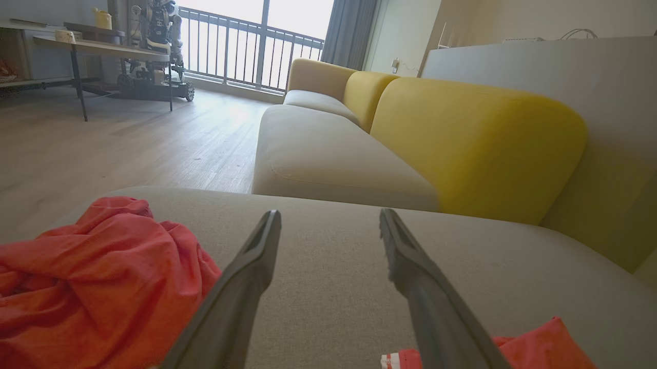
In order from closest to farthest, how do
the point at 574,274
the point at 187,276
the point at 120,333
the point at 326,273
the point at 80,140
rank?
1. the point at 120,333
2. the point at 187,276
3. the point at 326,273
4. the point at 574,274
5. the point at 80,140

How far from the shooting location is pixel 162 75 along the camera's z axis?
236.0 cm

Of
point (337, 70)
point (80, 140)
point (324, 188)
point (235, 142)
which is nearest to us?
point (324, 188)

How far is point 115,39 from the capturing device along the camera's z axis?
2142 millimetres

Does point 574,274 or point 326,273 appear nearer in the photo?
point 326,273

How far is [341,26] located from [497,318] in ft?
12.406

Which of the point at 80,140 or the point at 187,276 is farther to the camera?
the point at 80,140

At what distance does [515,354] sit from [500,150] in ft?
2.026

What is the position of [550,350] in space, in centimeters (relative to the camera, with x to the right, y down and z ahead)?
(20.3, 14.2, 21.7)

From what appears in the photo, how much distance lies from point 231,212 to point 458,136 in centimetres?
74.6

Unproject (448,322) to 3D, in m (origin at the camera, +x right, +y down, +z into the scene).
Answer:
(0.028, 0.030, 0.059)

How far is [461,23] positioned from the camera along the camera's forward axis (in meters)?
1.648

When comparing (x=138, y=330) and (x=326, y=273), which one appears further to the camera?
(x=326, y=273)

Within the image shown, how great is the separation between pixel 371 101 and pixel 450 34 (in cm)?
69.1

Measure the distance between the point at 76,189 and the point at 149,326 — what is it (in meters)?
1.141

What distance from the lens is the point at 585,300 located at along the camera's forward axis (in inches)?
14.00

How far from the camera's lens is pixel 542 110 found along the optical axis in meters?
0.640

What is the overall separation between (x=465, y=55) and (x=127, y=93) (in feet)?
9.025

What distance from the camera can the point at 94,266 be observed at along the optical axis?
0.201 meters

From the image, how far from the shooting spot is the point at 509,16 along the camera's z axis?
1.335m

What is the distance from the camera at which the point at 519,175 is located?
27.61 inches

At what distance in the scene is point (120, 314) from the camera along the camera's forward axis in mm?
184

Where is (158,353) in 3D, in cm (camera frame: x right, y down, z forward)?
(-12.3, 11.5, 17.6)
